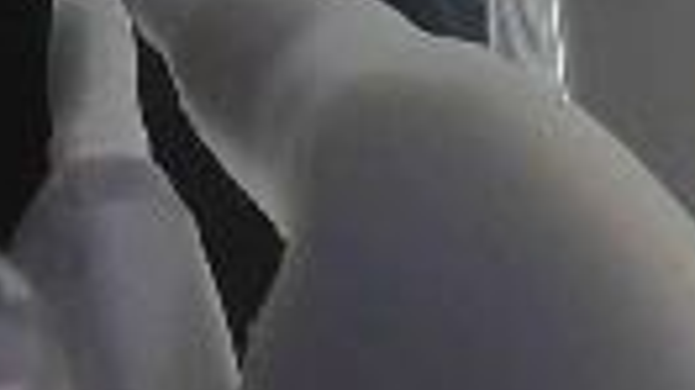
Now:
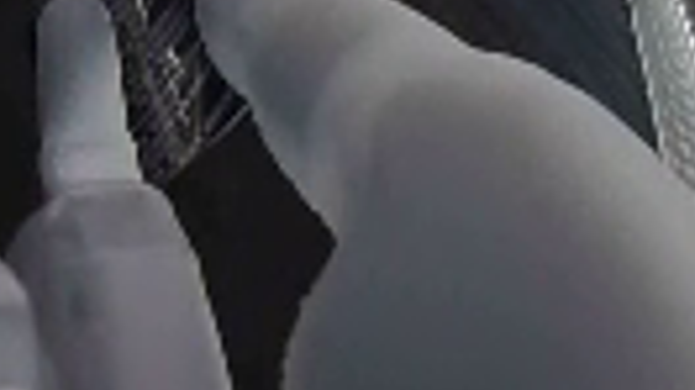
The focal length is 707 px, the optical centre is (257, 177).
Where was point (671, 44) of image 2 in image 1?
out of view
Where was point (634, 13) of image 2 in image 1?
out of view
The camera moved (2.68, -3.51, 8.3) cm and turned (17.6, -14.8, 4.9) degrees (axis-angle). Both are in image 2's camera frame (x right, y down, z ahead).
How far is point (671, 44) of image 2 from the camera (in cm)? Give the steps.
In image 1: out of view, so can't triangulate
Depth ≈ 234.4 cm
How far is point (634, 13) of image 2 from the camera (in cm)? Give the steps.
In image 1: out of view, so can't triangulate
Depth ≈ 268.4 cm
